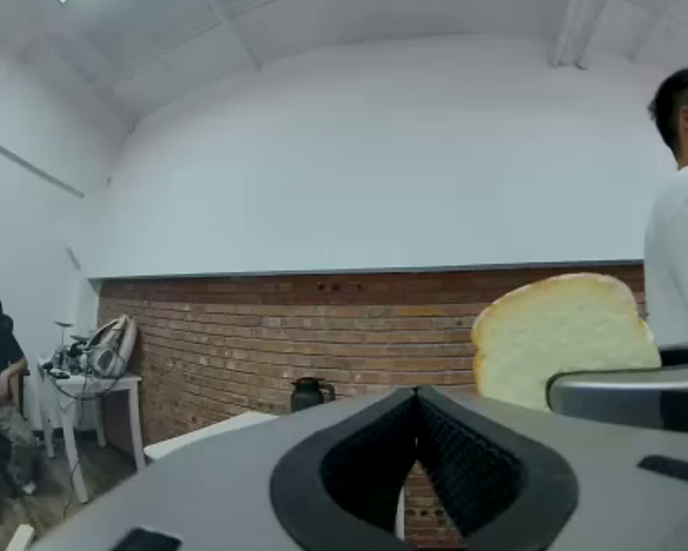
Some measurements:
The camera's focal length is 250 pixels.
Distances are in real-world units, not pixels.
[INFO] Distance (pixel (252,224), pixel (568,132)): 165.0 centimeters
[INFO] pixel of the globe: not found
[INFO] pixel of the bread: (566,334)
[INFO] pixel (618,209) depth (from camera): 67.8 centimeters
